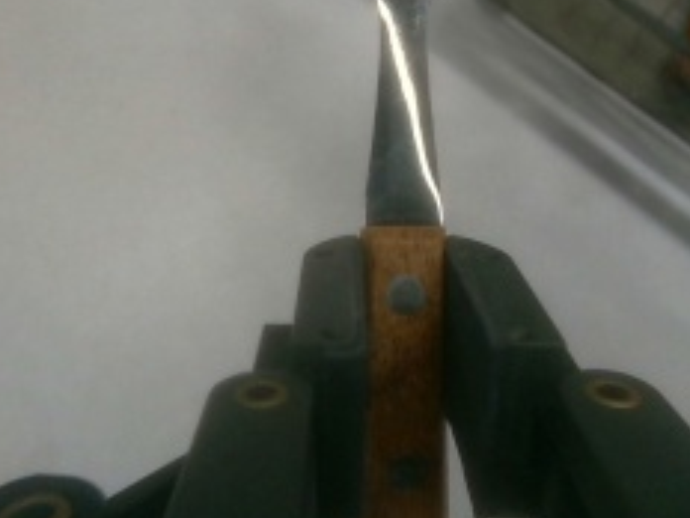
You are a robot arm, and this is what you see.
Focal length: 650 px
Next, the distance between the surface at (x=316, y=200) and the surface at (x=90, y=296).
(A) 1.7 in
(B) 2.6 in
B
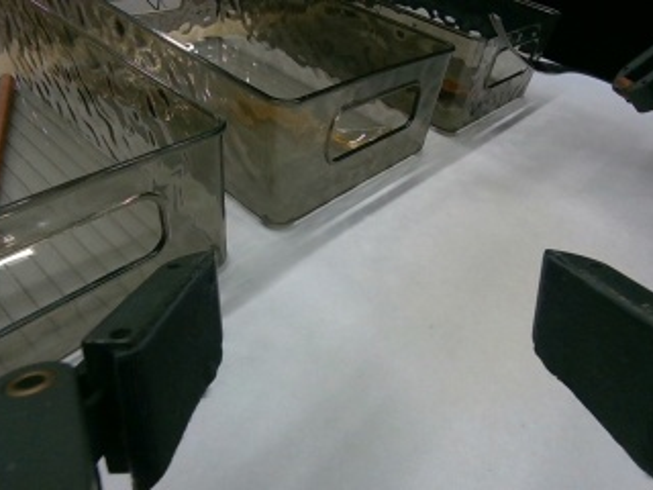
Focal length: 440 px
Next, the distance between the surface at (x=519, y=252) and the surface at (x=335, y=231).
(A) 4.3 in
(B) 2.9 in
A
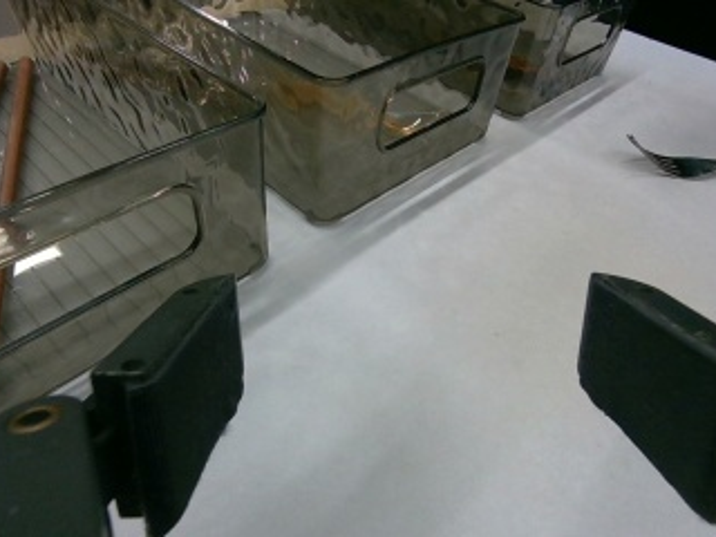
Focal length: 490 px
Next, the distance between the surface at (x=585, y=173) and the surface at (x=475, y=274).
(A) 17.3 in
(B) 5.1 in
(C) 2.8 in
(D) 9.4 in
B
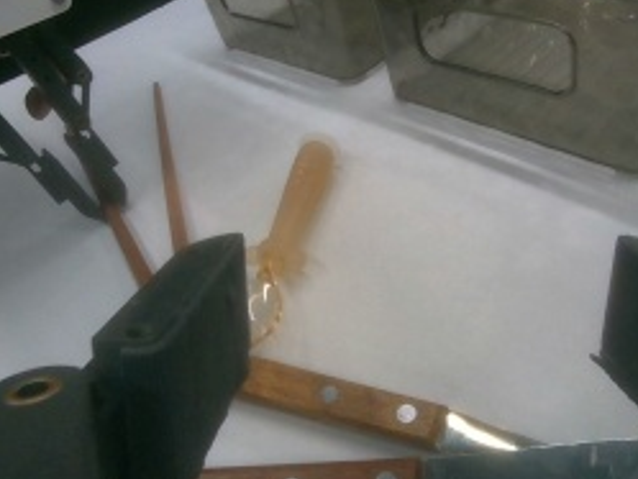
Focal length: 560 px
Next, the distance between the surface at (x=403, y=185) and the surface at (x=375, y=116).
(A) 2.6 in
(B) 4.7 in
A
